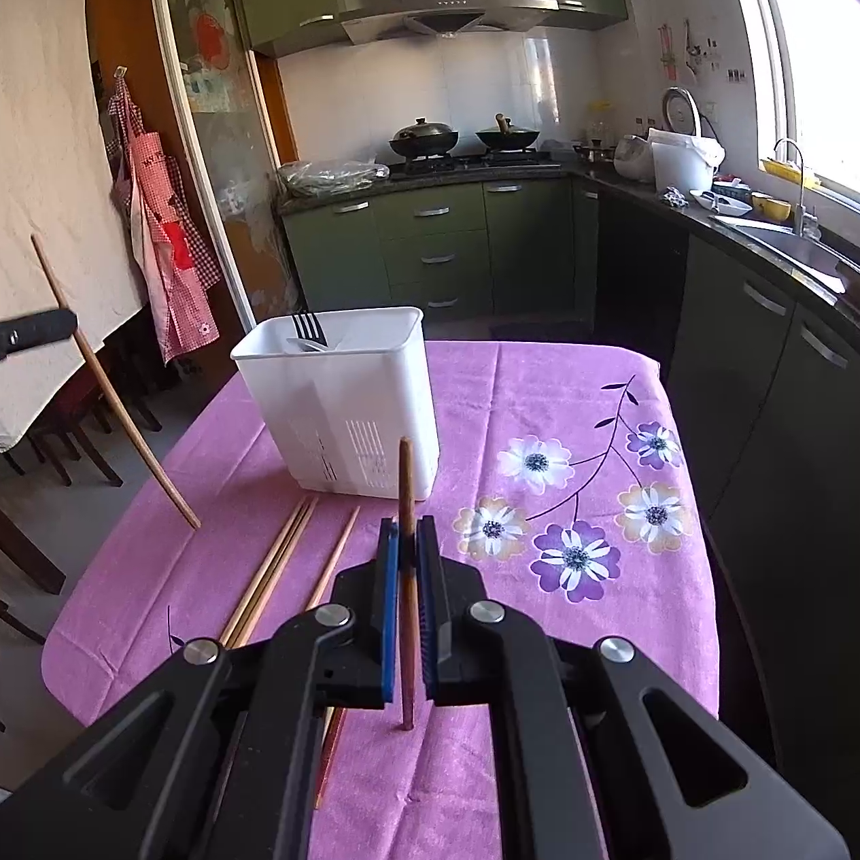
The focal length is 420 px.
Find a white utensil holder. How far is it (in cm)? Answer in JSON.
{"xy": [349, 404], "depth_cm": 30.2}
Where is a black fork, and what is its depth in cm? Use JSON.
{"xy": [308, 326], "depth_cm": 33.5}
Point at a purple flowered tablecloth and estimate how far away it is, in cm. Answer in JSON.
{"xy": [540, 404], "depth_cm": 43.7}
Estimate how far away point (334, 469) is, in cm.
36.3
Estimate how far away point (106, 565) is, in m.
0.36
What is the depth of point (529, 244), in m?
1.67
